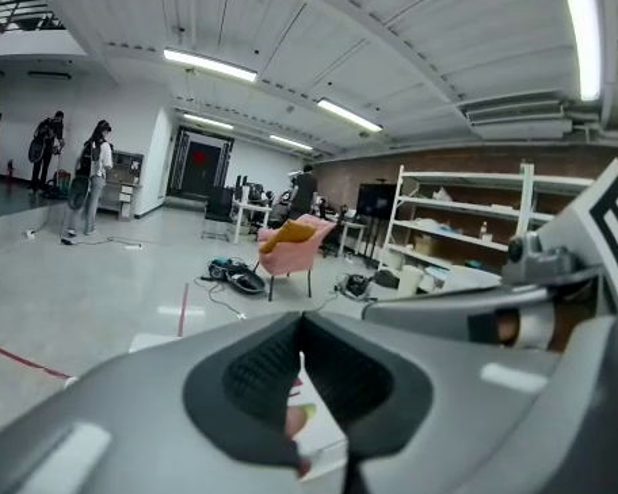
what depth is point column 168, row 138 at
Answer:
4.08 m
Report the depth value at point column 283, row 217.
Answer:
4.06 m
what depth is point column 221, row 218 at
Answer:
3.38 m
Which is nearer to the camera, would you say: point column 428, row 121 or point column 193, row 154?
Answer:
point column 428, row 121
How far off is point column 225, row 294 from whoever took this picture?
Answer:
1.87 m
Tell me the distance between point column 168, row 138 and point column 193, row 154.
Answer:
0.79 m
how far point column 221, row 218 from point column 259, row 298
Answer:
2.01 m
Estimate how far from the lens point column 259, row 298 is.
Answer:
1.98 m
